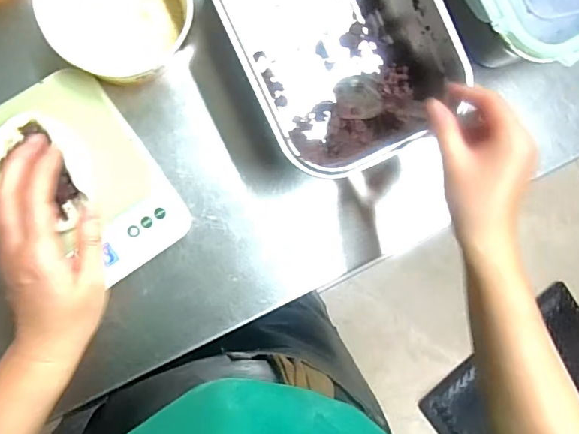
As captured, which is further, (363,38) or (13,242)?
(363,38)

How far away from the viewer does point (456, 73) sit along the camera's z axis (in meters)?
0.454

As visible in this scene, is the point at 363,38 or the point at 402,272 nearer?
the point at 363,38

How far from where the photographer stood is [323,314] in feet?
2.273

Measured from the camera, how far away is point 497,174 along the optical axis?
364 millimetres

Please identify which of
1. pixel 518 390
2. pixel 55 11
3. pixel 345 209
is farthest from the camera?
pixel 345 209

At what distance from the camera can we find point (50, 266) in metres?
0.321

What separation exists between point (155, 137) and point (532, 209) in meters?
1.386

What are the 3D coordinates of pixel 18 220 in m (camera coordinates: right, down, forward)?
(-0.184, 0.002, 0.321)

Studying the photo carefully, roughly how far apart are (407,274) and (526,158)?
106.6 centimetres

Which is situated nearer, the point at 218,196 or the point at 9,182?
the point at 9,182

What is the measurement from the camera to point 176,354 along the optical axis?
0.486 m

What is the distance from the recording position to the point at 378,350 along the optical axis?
1.406 m

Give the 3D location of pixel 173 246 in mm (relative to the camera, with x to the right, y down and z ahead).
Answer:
(-118, 29, 483)

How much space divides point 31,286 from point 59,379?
74 mm

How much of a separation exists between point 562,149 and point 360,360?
3.147ft

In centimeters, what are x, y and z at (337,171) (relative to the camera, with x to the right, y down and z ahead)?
(4.3, -4.2, 43.2)

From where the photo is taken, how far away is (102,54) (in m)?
0.422

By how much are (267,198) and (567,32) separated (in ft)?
1.091

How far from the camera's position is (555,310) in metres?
1.497

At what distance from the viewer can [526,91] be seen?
21.96 inches

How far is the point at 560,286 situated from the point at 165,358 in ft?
4.543

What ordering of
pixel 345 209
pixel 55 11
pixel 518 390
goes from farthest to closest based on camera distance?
pixel 345 209, pixel 55 11, pixel 518 390
